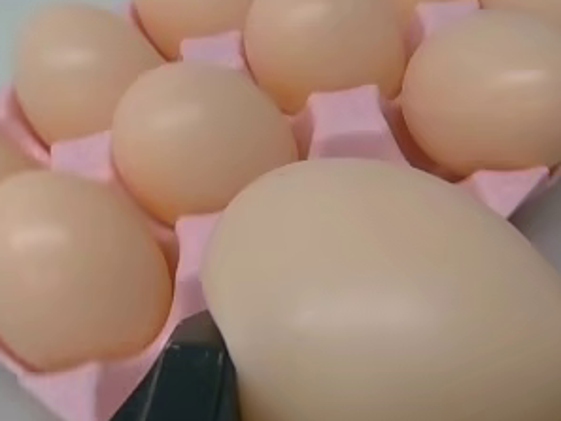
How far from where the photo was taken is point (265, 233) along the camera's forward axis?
0.292 ft

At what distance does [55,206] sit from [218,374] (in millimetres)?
84

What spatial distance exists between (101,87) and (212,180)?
45mm

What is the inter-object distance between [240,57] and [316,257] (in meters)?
0.115

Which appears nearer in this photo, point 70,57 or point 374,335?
point 374,335

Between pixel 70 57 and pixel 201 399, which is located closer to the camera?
pixel 201 399

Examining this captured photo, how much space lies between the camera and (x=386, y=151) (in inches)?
6.63

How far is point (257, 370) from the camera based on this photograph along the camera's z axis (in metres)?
0.079

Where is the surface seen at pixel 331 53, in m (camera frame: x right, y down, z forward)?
(0.012, -0.037, 0.179)

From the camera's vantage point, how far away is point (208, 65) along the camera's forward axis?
0.171m

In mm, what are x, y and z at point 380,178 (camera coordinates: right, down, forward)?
(13, -4, 94)

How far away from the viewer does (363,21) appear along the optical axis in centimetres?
18.4

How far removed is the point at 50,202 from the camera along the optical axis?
149mm

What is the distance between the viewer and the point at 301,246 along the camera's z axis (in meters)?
0.084

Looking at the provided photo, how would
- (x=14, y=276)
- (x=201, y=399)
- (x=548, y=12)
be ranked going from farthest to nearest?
1. (x=548, y=12)
2. (x=14, y=276)
3. (x=201, y=399)

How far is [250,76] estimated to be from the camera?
0.187 m

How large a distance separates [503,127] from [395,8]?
6.7 centimetres

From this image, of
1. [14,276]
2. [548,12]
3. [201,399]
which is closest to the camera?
[201,399]

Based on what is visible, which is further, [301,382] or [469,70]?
[469,70]

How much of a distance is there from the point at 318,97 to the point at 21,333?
0.274 ft

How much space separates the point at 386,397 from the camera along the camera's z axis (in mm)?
73

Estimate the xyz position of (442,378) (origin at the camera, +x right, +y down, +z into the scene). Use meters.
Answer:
(0.016, 0.017, 0.073)

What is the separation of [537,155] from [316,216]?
8.8cm
